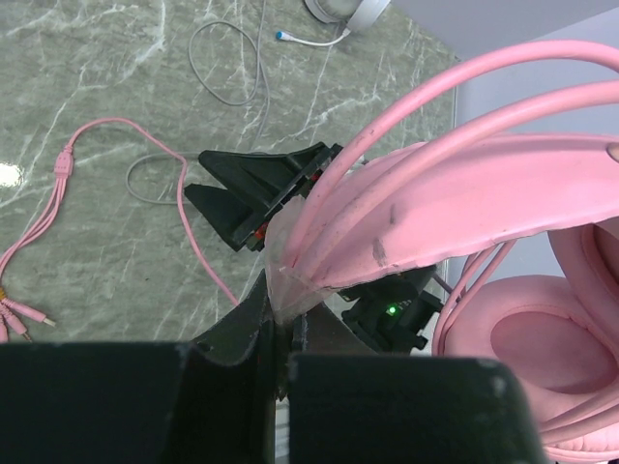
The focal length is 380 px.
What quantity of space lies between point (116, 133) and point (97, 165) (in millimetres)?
43

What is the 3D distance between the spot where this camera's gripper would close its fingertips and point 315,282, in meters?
0.050

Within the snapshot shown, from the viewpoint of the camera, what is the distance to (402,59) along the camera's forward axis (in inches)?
29.37

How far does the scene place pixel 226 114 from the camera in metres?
0.514

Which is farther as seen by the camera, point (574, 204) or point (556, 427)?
point (556, 427)

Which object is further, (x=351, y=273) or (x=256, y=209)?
(x=256, y=209)

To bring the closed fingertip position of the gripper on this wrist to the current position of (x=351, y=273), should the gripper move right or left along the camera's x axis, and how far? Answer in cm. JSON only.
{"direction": "right", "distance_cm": 1.7}

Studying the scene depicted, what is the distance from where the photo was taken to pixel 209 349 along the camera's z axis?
73 mm

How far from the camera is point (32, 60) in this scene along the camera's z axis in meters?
0.381

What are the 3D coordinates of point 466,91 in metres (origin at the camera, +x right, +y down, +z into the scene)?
(0.385, -0.348, 0.914)

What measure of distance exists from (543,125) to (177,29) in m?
0.708

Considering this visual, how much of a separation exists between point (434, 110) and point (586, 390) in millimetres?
734

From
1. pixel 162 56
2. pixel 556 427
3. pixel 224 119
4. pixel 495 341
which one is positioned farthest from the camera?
pixel 224 119

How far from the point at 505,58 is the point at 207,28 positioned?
0.496 m

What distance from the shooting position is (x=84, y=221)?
16.14 inches

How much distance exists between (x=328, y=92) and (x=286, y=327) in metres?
0.593

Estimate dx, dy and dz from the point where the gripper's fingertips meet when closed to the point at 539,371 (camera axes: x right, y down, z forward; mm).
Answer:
(124, 52, 42)

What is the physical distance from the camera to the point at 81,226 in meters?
0.408

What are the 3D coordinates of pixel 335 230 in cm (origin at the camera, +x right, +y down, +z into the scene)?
(0.7, -0.1, 9.7)

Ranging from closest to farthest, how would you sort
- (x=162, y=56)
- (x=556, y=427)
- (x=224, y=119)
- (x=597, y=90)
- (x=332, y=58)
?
(x=597, y=90) → (x=556, y=427) → (x=162, y=56) → (x=224, y=119) → (x=332, y=58)

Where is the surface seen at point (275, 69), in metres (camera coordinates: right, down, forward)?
(-0.049, -0.246, 0.562)

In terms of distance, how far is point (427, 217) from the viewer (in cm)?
9.9

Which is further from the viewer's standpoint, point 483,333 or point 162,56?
point 162,56

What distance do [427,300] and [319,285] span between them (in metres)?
0.316

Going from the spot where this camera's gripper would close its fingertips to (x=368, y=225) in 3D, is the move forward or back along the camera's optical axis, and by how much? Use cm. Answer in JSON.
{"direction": "back", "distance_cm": 4.8}

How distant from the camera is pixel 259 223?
1.234ft

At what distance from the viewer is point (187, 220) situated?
480mm
